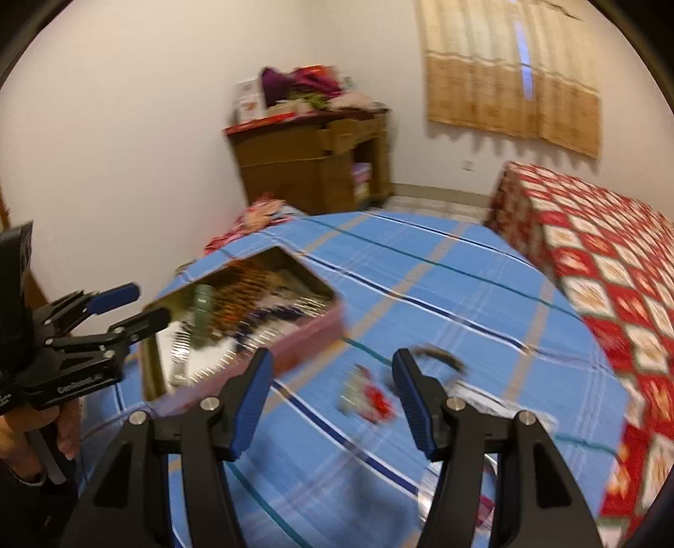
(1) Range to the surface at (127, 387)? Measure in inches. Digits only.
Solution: 8.0
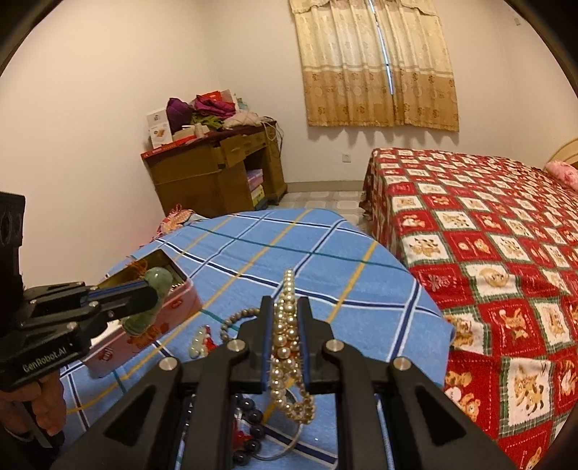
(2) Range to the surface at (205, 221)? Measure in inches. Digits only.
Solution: 19.7
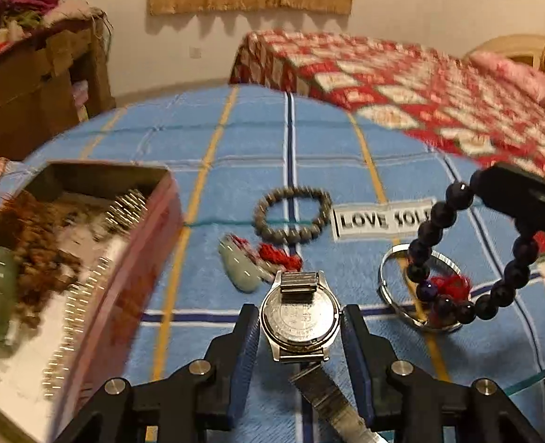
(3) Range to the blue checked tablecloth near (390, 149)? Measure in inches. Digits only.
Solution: 11.2
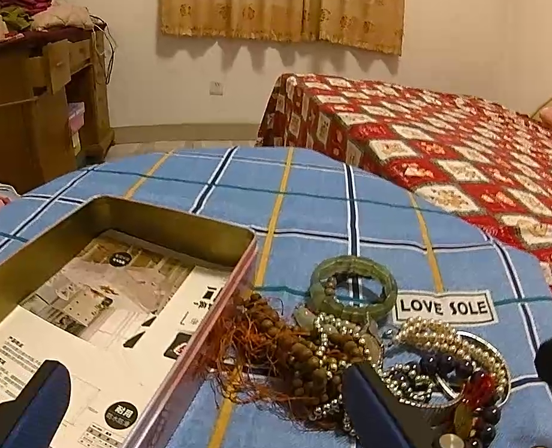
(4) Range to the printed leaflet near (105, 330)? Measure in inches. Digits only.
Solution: 8.7
